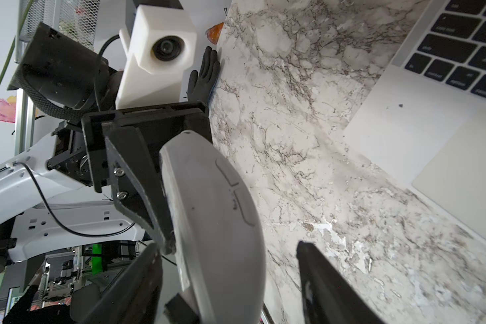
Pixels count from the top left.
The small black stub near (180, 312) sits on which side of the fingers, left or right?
Left

